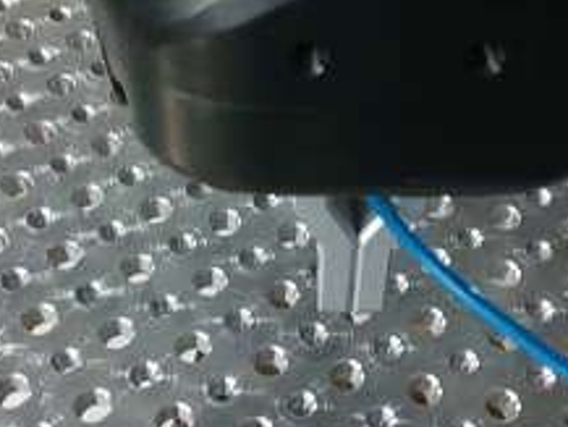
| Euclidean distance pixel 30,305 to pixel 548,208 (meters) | 0.150 |
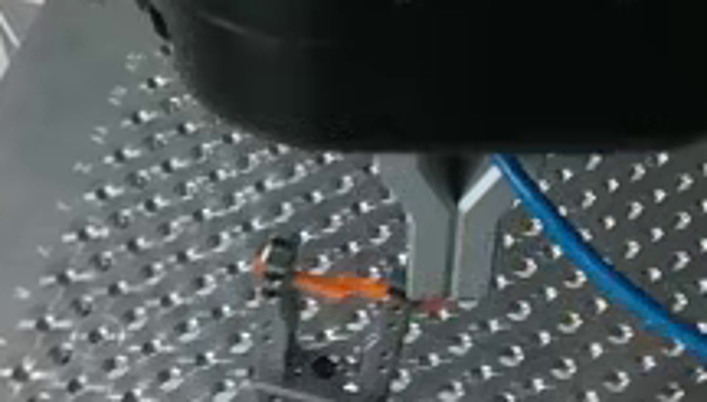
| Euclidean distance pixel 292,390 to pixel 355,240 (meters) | 0.171 |
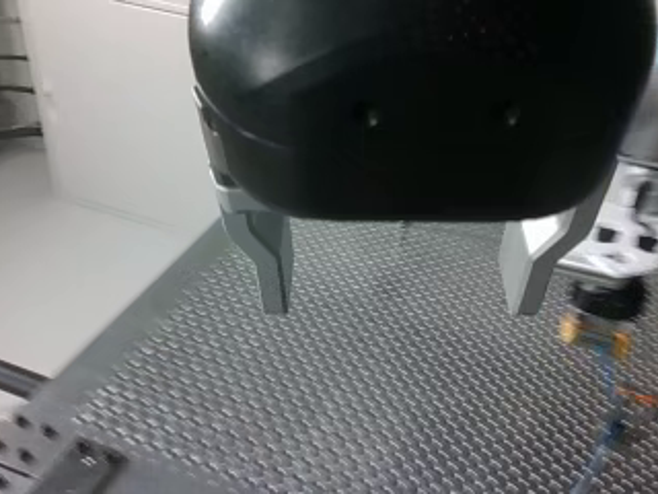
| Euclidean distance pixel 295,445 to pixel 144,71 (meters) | 1.430 |
